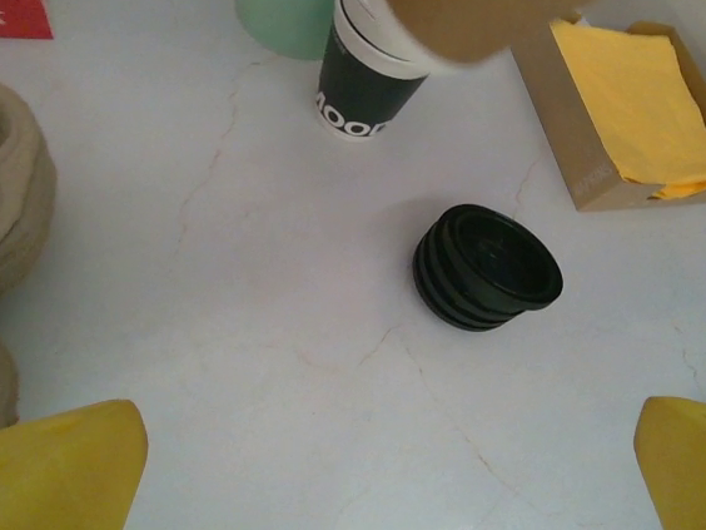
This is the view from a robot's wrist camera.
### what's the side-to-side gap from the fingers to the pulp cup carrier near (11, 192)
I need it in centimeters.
16.8 to the left

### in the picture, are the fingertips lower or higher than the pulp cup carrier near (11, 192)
lower

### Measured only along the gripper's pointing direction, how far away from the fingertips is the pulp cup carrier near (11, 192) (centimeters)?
13.5

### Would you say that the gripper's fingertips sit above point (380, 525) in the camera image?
yes

